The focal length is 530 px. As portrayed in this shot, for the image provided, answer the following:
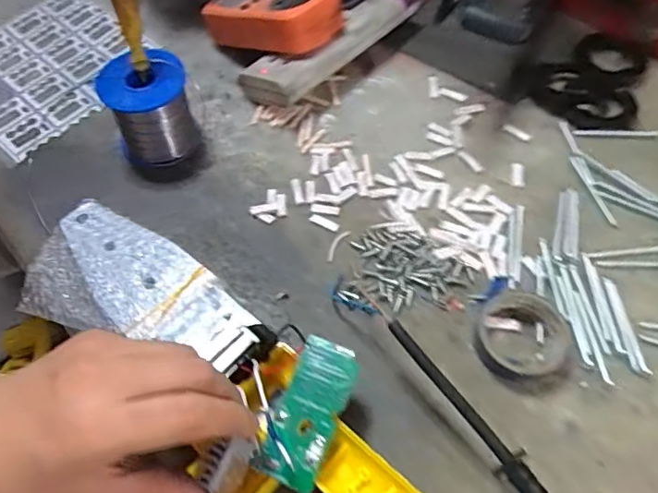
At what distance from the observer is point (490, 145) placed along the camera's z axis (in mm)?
434

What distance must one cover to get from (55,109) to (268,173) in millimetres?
196

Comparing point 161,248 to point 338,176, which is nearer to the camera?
point 161,248

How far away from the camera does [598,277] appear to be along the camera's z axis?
1.213ft

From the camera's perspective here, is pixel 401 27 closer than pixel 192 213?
No

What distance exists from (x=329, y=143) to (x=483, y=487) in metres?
0.267

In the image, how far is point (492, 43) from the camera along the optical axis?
53.3 cm

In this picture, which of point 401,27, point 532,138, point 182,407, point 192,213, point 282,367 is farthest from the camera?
point 401,27

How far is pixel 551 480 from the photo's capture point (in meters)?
0.303

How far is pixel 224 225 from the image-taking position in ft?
1.255

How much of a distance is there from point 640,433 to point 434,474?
122mm

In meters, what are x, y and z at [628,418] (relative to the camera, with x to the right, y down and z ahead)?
(0.173, 0.100, 0.321)

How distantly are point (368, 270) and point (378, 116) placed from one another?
0.514 ft

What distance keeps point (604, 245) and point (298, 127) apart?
24.3 cm

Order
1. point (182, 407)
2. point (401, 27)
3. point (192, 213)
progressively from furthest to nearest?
point (401, 27) → point (192, 213) → point (182, 407)

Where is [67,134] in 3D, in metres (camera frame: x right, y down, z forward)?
(-0.219, -0.094, 0.427)

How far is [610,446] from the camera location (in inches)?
12.32

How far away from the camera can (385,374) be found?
0.330 m

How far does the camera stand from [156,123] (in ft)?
1.243

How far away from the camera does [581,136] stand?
43.8 cm

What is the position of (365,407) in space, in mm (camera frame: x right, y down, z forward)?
(21, 95, 314)

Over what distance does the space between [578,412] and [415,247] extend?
0.140m

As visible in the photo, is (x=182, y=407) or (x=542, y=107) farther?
(x=542, y=107)
